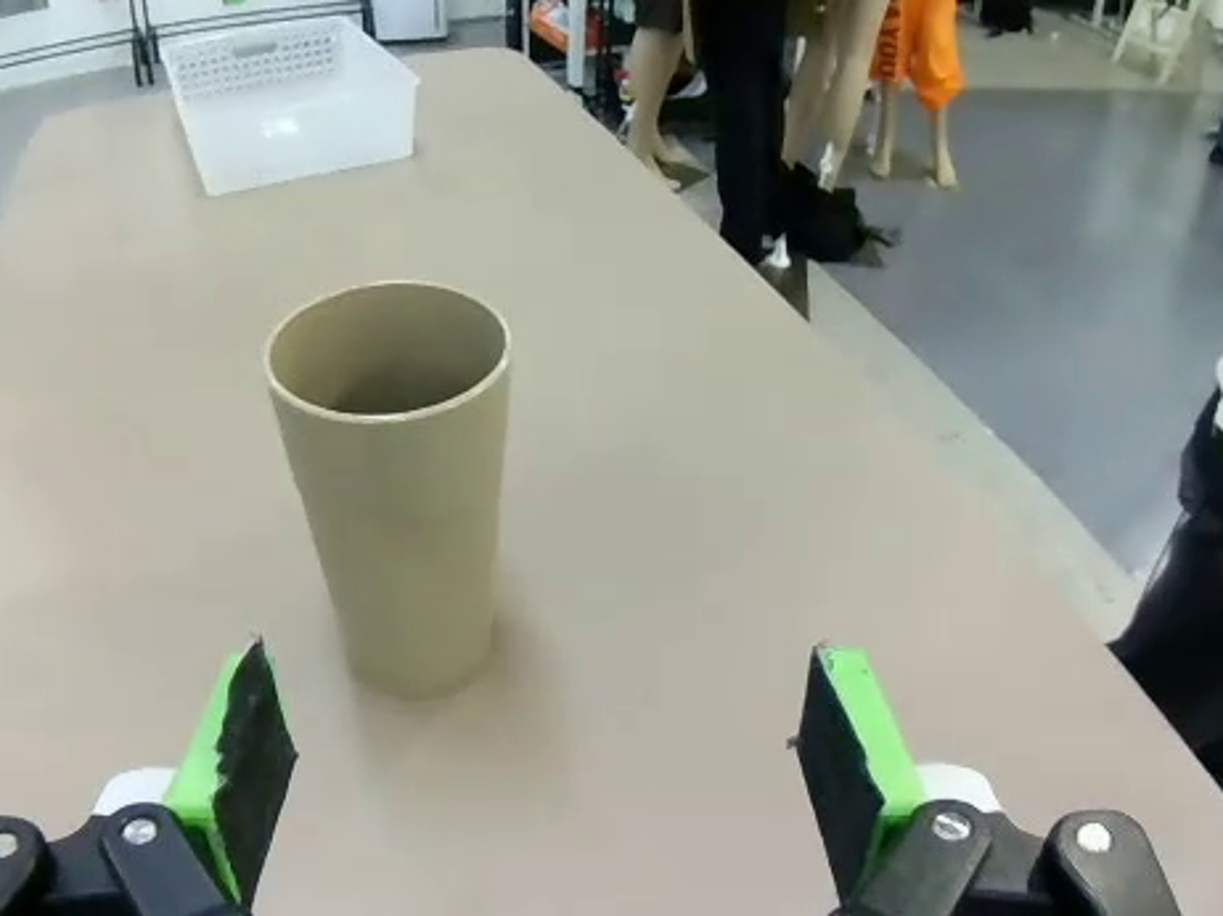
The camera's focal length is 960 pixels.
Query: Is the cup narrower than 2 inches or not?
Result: no
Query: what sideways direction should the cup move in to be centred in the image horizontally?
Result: right
